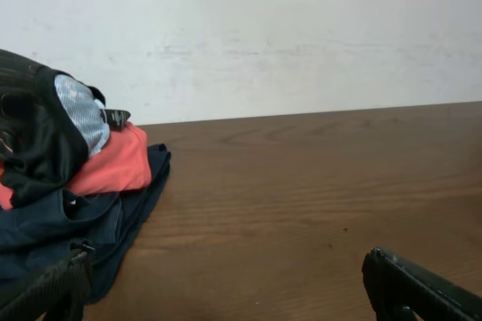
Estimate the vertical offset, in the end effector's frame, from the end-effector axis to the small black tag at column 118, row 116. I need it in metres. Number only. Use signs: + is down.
0.035
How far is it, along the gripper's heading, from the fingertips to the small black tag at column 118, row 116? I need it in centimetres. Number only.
27.1
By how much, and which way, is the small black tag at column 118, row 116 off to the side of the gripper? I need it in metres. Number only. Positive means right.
-0.136
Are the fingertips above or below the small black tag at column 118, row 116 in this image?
below
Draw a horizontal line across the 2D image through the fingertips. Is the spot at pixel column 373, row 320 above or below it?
below
